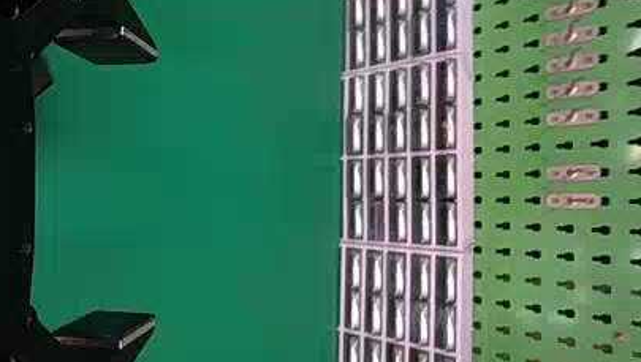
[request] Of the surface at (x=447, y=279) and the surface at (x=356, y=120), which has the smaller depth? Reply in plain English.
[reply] The surface at (x=447, y=279) is nearer.
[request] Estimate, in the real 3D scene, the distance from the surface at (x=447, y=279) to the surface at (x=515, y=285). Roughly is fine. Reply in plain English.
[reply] I'd say 18 cm.
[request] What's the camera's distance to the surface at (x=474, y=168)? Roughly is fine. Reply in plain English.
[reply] 69 cm, roughly.
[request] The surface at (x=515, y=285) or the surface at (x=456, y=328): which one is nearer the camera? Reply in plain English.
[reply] I'd say the surface at (x=456, y=328).
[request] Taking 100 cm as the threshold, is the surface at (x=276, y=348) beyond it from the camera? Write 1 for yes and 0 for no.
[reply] 0
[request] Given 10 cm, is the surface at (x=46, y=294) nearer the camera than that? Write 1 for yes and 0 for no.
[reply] 0
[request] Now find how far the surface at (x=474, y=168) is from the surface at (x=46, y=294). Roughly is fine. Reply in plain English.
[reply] Around 68 cm.
